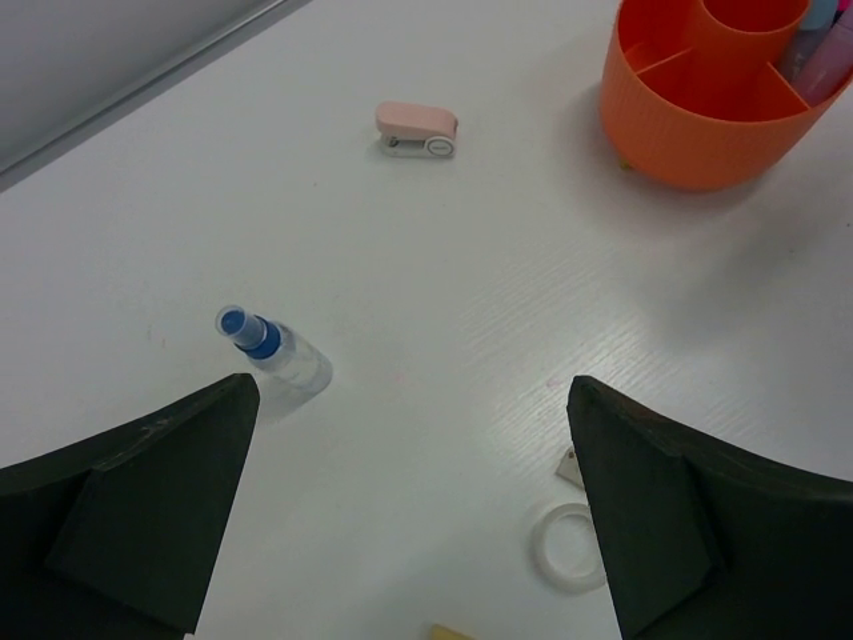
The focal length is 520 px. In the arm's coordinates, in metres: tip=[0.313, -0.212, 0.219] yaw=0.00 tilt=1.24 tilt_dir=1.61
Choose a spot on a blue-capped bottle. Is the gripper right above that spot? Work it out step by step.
Blue-capped bottle: pixel (273, 347)
Going straight down, the gripper lands at: (462, 462)
Gap right in the picture ≈ -0.100 m
Gap up in the picture ≈ 0.056 m
Picture right, in the arm's axes = (cos(yaw), sin(yaw)) = (cos(0.00), sin(0.00)) = (1.000, 0.000)
Picture up, in the arm's axes = (-sin(yaw), cos(yaw)) = (0.000, 1.000)
Move = gap right * picture right + gap up * picture up = -0.100 * (1.000, 0.000) + 0.056 * (0.000, 1.000) = (-0.100, 0.056) m
Goal = tip + move = (0.313, -0.212) + (-0.100, 0.056) = (0.213, -0.156) m
Distance to move = sqrt((-0.100)^2 + 0.056^2) = 0.115 m
Lined up (within 0.02 m)? 0.115 >= 0.02, so no
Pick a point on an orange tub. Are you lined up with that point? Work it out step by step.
Orange tub: pixel (680, 126)
Going straight down, the gripper lands at: (462, 462)
Gap right in the picture ≈ 0.147 m
Gap up in the picture ≈ 0.191 m
Picture right, in the arm's axes = (cos(yaw), sin(yaw)) = (cos(0.00), sin(0.00)) = (1.000, 0.000)
Picture up, in the arm's axes = (-sin(yaw), cos(yaw)) = (0.000, 1.000)
Move = gap right * picture right + gap up * picture up = 0.147 * (1.000, 0.000) + 0.191 * (0.000, 1.000) = (0.147, 0.191) m
Goal = tip + move = (0.313, -0.212) + (0.147, 0.191) = (0.460, -0.021) m
Distance to move = sqrt(0.147^2 + 0.191^2) = 0.241 m
Lined up (within 0.02 m)? 0.241 >= 0.02, so no
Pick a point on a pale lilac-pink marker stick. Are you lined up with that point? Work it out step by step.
Pale lilac-pink marker stick: pixel (828, 67)
Going straight down, the gripper lands at: (462, 462)
Gap right in the picture ≈ 0.234 m
Gap up in the picture ≈ 0.217 m
Picture right, in the arm's axes = (cos(yaw), sin(yaw)) = (cos(0.00), sin(0.00)) = (1.000, 0.000)
Picture up, in the arm's axes = (-sin(yaw), cos(yaw)) = (0.000, 1.000)
Move = gap right * picture right + gap up * picture up = 0.234 * (1.000, 0.000) + 0.217 * (0.000, 1.000) = (0.234, 0.217) m
Goal = tip + move = (0.313, -0.212) + (0.234, 0.217) = (0.547, 0.005) m
Distance to move = sqrt(0.234^2 + 0.217^2) = 0.319 m
Lined up (within 0.02 m)? 0.319 >= 0.02, so no
